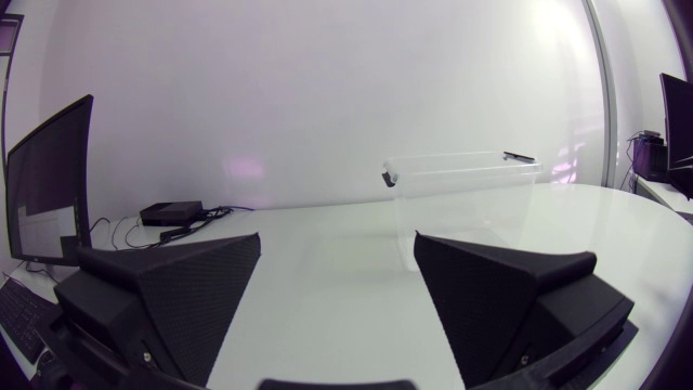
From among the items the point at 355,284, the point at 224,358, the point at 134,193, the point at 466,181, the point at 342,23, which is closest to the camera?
the point at 224,358

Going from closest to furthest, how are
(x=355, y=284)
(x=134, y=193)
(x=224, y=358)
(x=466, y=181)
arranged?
(x=224, y=358) < (x=466, y=181) < (x=355, y=284) < (x=134, y=193)

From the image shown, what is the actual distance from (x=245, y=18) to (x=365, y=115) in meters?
0.546

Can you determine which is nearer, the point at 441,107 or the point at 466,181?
the point at 466,181

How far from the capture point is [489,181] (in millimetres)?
332

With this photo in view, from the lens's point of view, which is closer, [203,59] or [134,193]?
[203,59]

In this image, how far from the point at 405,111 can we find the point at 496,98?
0.370 metres

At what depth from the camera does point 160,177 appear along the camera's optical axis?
0.812 meters

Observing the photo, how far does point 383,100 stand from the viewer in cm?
74.4

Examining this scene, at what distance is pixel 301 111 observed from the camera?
0.757m

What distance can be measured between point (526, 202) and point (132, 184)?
1.345 m

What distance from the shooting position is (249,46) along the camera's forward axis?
70.9 centimetres

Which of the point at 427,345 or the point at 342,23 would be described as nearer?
the point at 427,345

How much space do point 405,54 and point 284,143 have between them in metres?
0.495

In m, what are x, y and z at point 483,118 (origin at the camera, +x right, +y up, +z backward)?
(0.522, 0.206, -0.744)

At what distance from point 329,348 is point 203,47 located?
94.7 cm

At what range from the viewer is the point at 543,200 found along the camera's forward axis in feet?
1.914

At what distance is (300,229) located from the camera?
0.632 meters

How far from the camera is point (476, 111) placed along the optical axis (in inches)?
29.10

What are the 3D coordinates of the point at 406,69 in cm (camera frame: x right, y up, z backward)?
(22.7, 34.6, -72.0)

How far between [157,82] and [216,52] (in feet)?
0.959

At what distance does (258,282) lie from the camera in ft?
1.305

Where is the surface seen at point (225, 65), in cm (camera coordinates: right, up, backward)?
(-38.1, 38.2, -72.3)
